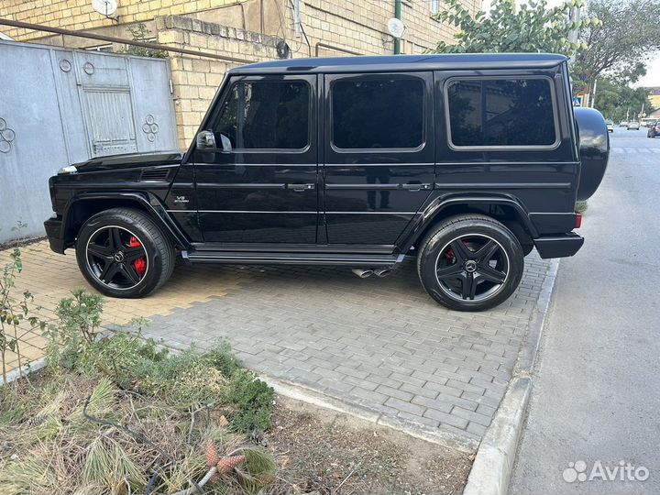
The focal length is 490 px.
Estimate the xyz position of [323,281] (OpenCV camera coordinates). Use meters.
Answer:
(-0.08, 0.39, 5.60)

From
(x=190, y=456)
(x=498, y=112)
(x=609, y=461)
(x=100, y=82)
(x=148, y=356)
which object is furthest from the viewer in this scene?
(x=100, y=82)

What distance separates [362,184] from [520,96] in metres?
1.55

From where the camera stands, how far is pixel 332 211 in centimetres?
463

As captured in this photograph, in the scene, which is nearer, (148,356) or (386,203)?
(148,356)

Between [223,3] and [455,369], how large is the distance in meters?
9.79

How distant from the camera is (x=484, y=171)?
4383 mm

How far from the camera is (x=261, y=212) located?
4703 mm

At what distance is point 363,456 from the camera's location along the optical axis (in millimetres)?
2664

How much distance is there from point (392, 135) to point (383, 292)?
1.72 meters

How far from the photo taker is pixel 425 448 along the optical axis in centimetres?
275

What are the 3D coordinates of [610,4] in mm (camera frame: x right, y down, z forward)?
(16433, -14282, 28969)

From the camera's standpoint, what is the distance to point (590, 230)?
28.0 feet

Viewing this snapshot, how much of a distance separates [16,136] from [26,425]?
5.66m

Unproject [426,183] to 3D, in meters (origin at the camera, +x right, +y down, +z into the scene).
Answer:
(0.87, -0.58, 4.46)

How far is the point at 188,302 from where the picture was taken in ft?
16.2

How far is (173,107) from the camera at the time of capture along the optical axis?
894 cm

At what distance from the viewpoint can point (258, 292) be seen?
5230 mm

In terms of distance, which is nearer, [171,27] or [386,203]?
[386,203]

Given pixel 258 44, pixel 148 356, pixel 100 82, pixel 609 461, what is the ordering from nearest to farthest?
pixel 609 461 < pixel 148 356 < pixel 100 82 < pixel 258 44

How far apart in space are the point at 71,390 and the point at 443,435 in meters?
2.19

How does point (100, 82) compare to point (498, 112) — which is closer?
point (498, 112)

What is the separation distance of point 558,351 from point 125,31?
11129 millimetres
